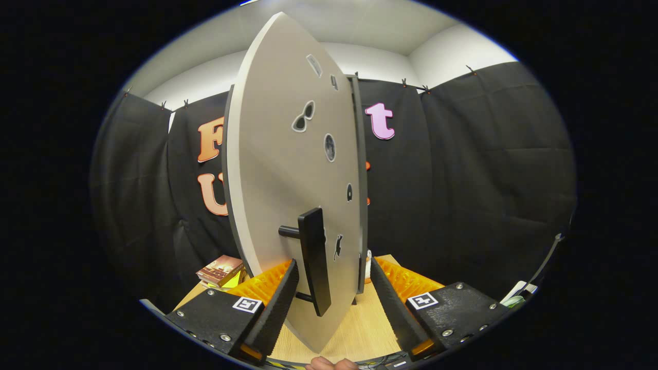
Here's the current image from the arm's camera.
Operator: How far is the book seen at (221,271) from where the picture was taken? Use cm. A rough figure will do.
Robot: Depth: 61 cm.
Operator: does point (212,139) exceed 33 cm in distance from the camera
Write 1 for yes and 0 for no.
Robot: 1
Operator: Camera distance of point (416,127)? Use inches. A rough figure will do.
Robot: Approximately 38 in.
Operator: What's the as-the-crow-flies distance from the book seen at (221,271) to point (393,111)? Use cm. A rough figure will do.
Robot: ~148 cm
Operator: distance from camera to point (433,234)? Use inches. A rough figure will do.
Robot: I'd say 40 in.
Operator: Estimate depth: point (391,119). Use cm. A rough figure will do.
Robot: That's 96 cm.
